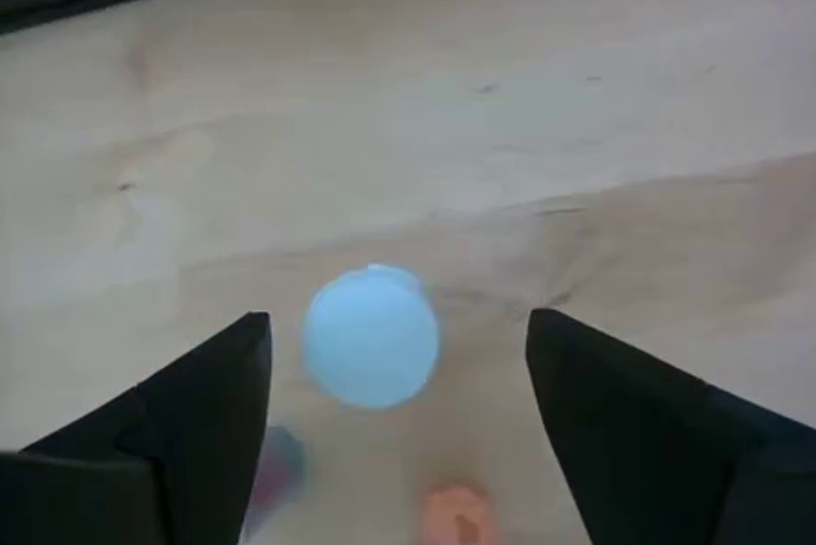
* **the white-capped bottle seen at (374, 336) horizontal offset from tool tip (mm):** 5 left
